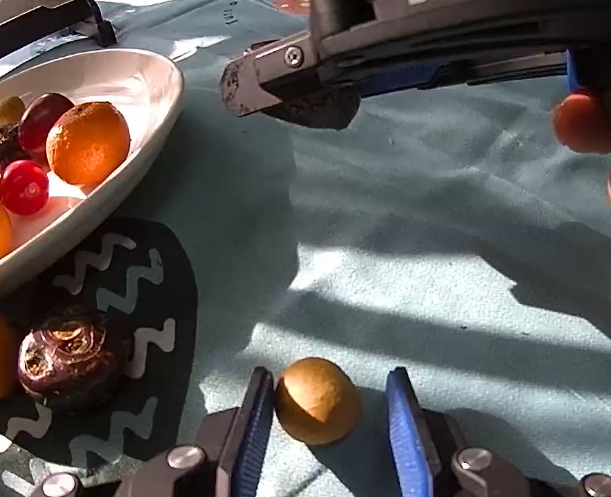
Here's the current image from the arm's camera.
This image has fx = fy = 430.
camera to the spot at (x=255, y=138) distance pls
Answer in millimetres. Number only.
234
Which is further into the scene, the spot at (x=41, y=336) or the spot at (x=151, y=315)?
spot at (x=151, y=315)
How far are the spot at (x=473, y=400) and the spot at (x=255, y=138) from each other? Answer in millimetres. Number only.
176
